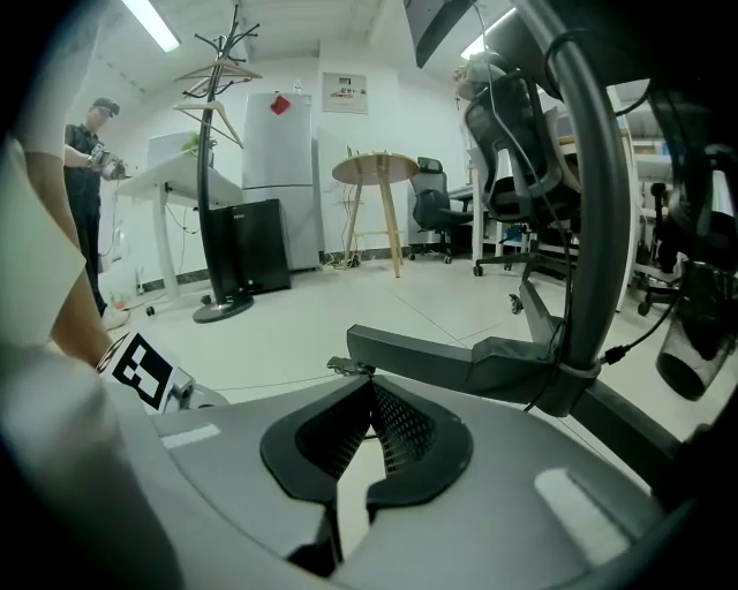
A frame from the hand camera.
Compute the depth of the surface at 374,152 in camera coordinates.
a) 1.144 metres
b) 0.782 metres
b
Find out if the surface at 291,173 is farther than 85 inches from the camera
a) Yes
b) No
b
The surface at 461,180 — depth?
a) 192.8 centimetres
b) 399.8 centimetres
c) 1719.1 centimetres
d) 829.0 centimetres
a
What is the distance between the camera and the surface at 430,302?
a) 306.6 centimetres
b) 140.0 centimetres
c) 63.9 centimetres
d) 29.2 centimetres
c
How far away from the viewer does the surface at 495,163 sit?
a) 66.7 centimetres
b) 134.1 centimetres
a
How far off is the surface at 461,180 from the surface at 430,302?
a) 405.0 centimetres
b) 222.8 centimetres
b
